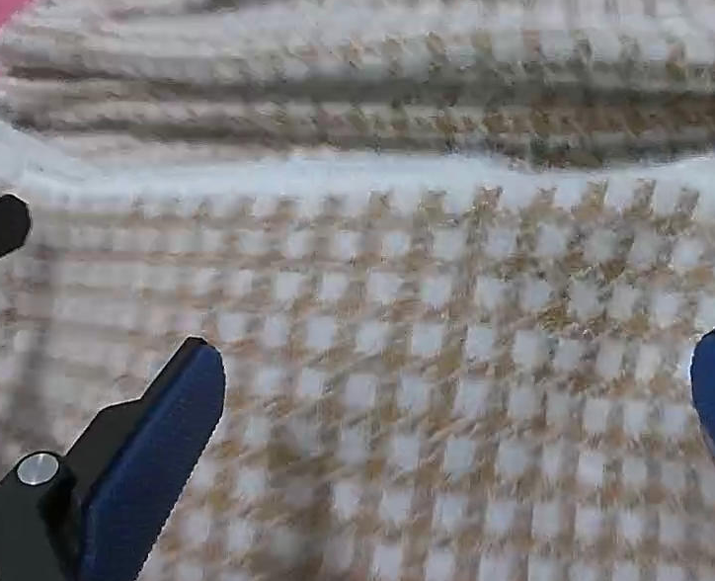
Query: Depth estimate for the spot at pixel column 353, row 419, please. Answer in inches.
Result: 5.8
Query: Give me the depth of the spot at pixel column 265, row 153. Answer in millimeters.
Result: 204
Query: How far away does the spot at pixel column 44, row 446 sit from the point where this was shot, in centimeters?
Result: 18.0
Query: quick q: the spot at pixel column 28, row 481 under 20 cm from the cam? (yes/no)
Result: yes
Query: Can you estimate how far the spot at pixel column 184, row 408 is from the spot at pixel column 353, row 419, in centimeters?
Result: 5.3
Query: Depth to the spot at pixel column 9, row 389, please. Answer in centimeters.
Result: 19.5
